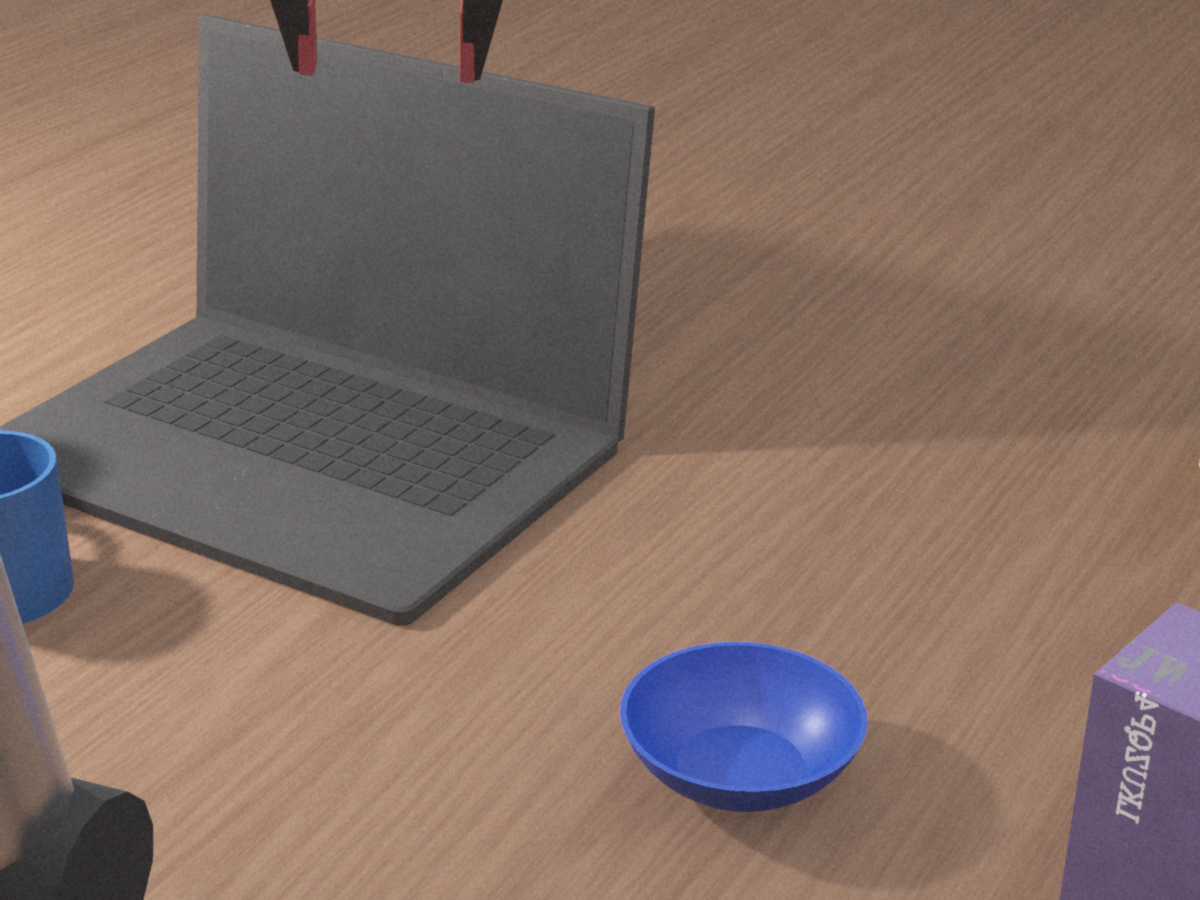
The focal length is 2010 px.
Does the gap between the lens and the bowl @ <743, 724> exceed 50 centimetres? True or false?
true
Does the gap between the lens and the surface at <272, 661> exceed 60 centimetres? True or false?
true
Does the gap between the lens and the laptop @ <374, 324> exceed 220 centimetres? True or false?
false
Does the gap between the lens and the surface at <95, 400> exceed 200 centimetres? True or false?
false
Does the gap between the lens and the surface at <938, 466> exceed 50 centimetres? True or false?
true
